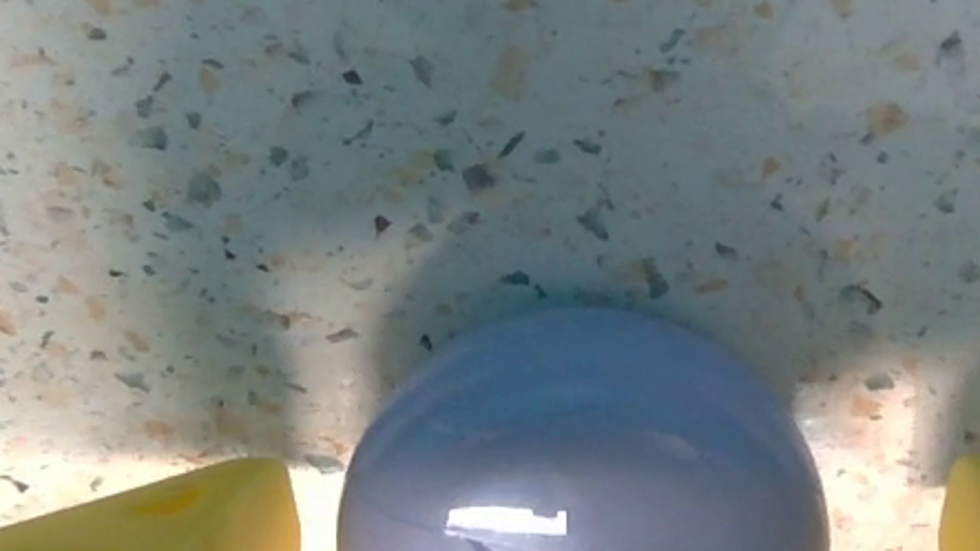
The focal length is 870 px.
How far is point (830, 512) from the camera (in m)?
0.100
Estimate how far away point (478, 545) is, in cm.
7.8
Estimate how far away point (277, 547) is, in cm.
8.9
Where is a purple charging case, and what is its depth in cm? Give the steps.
Location: (582, 527)
Opposite edges: (341, 503), (824, 503)
Span in pixels = 824 − 341 = 483 px
Physical span ≈ 4.6 cm
Distance = focal length × physical span / span in pixels = 870 × 4.6 / 483 = 8.3 cm
